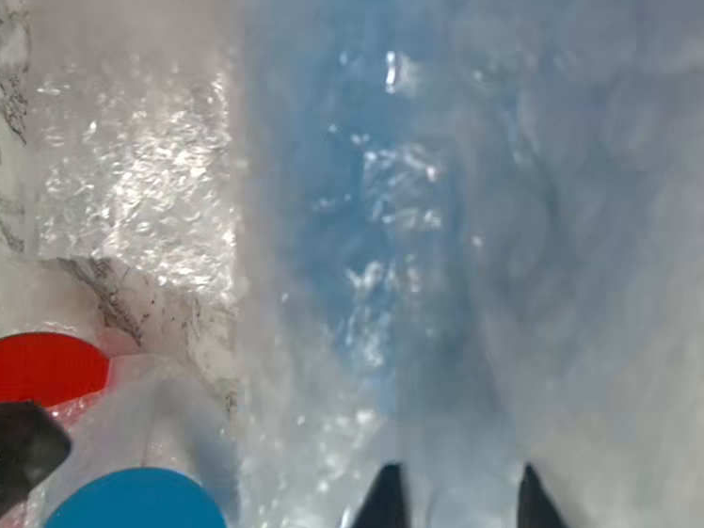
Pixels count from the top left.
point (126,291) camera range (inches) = 13
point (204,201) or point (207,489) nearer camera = point (204,201)
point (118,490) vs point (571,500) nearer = point (571,500)
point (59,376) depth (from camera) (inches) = 13
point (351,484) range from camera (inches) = 8
